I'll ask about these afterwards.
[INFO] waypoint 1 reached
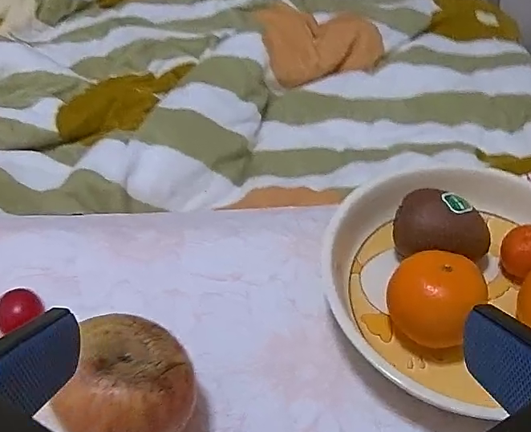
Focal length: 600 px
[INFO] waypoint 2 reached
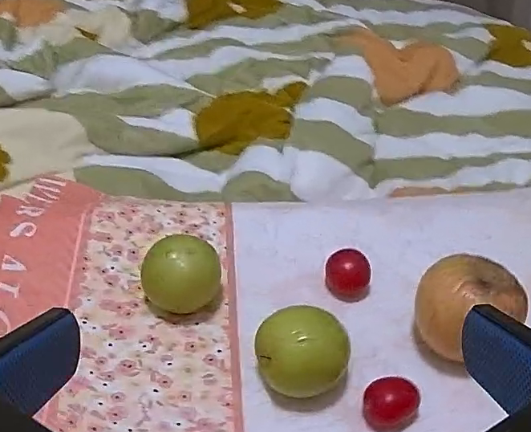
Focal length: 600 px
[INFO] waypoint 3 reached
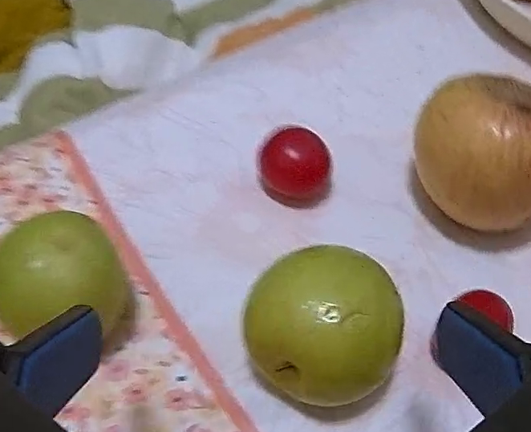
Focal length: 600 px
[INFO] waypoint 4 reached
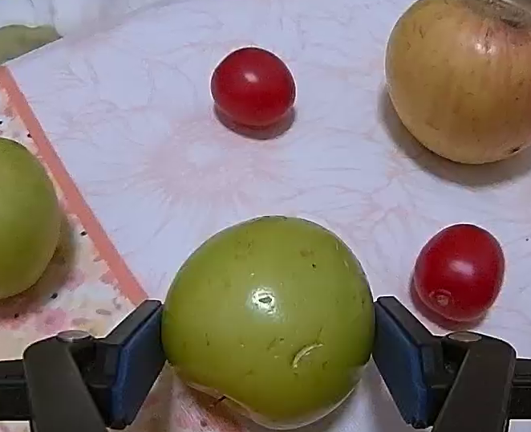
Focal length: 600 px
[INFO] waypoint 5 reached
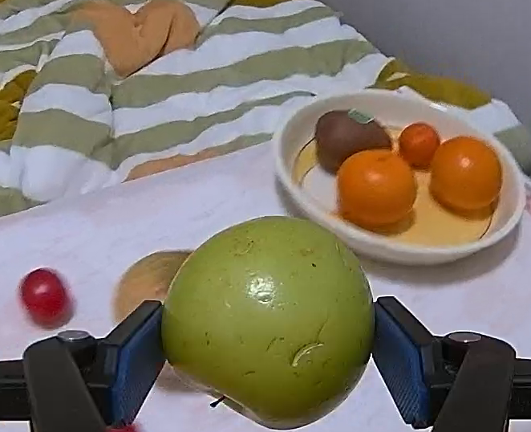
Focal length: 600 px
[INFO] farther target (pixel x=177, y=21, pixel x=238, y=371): pixel x=177, y=21
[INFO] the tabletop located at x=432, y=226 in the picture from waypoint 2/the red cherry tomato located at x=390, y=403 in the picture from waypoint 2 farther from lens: tabletop
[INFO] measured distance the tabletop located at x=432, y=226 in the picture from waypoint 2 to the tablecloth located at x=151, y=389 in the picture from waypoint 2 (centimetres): 26
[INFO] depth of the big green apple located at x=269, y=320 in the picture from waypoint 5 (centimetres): 13
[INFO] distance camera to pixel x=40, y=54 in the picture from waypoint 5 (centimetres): 89
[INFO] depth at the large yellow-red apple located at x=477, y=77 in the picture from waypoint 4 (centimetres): 19
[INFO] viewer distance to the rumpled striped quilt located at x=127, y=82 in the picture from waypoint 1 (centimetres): 83
